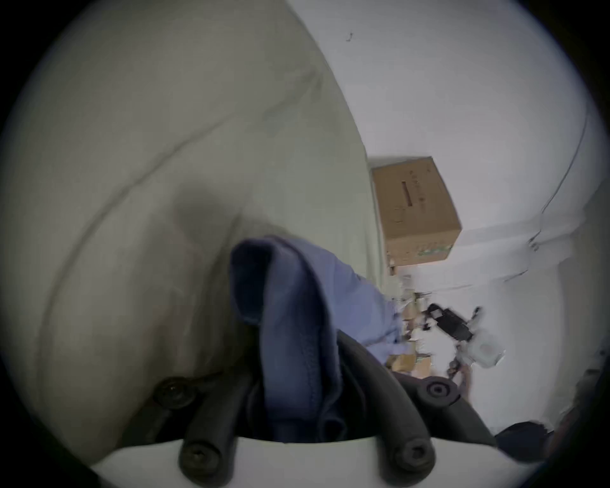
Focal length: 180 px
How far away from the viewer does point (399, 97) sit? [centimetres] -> Roughly 67.7 cm.
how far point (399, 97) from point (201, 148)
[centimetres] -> Roughly 111.8 cm.
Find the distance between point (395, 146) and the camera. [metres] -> Roughly 0.996 m.
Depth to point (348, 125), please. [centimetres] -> Roughly 59.9 cm.
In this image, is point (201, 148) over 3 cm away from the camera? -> Yes.
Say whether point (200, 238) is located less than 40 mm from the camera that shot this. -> No.
